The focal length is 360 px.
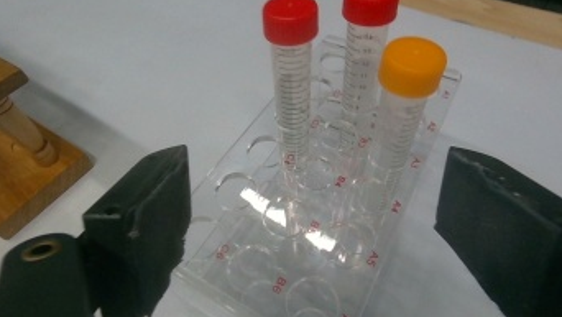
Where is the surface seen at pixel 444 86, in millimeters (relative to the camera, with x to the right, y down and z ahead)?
(82, -36, 177)

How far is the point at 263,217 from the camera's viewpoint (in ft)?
0.467

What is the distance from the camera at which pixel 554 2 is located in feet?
4.717

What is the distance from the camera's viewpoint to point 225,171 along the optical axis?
0.156 m

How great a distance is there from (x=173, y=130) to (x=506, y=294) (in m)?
0.237

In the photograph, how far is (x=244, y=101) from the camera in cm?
28.3

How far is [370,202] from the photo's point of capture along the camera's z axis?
14.2 cm

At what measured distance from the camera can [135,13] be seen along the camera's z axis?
1.228 ft

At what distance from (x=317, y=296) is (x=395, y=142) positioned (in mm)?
64

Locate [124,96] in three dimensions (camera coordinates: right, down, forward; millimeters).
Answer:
(-130, -52, 294)

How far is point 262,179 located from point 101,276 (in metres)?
0.092

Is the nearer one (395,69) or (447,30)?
(395,69)

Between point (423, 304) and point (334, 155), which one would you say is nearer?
point (334, 155)

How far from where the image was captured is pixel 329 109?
0.571ft

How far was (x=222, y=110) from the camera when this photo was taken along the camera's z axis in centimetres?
27.7

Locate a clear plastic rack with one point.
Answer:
(293, 248)

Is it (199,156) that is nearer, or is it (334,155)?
(334,155)

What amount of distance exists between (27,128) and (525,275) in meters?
0.248
